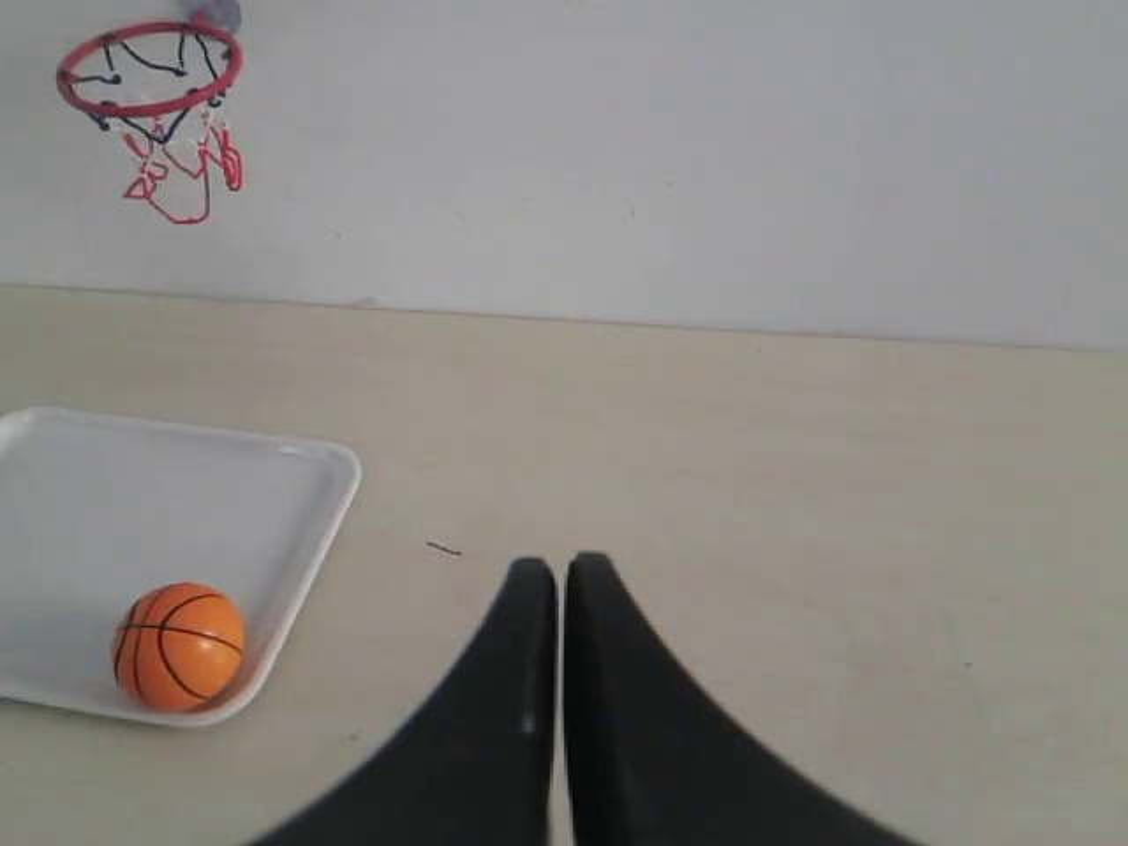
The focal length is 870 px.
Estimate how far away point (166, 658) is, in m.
0.402
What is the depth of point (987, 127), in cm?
55.2
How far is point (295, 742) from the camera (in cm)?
42.5
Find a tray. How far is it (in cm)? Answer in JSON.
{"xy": [108, 510], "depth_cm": 53.6}
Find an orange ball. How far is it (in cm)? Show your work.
Position in the image: (177, 645)
Edges: (179, 582), (179, 712)
Apparent size = 712 − 582 = 130 px
True size ≈ 6.0 cm
Distance from the camera = focal length × true size ÷ apparent size = 870 × 6.0 ÷ 130 = 40.2 cm
